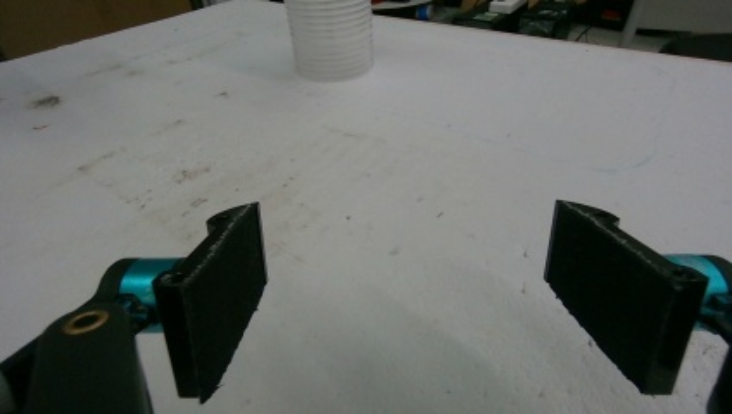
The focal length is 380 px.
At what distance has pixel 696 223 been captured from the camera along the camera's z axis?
16.6cm

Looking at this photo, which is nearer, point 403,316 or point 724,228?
point 403,316

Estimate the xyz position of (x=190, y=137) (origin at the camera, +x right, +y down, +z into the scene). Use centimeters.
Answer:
(-12.0, -4.8, 25.8)

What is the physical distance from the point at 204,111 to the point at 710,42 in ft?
3.76

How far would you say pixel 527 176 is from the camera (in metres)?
0.20

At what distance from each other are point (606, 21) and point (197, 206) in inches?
82.84

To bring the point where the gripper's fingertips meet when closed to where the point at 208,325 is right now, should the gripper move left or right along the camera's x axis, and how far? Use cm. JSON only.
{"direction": "left", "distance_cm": 3.8}

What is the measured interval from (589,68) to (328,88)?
0.21 metres

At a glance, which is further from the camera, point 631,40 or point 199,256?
point 631,40

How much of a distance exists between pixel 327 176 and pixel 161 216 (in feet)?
0.29

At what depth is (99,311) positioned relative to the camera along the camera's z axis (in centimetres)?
6.1

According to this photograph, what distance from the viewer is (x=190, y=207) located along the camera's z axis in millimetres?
197

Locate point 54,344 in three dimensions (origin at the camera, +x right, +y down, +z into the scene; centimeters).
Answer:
(-4.5, 2.0, 5.4)

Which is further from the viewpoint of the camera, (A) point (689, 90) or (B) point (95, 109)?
(B) point (95, 109)

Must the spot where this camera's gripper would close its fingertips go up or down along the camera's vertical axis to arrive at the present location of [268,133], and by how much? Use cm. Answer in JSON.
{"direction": "up", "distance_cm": 5.6}

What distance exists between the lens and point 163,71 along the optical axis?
0.36 meters

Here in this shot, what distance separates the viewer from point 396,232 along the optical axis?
17.4cm

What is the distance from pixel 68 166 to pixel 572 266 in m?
0.28

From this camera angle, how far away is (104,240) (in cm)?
18.2

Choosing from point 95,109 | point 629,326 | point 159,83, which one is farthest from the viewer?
point 159,83

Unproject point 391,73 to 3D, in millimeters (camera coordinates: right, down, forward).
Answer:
(22, -114, 320)

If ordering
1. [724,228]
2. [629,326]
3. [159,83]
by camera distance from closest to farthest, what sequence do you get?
[629,326]
[724,228]
[159,83]

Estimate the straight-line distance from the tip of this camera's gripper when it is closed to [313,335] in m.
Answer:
0.06

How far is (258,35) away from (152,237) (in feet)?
1.08

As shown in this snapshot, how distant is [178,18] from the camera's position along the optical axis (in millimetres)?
525

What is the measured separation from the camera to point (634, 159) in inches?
8.08

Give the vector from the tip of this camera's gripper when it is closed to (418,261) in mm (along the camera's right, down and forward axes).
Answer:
(14, 17, 48)
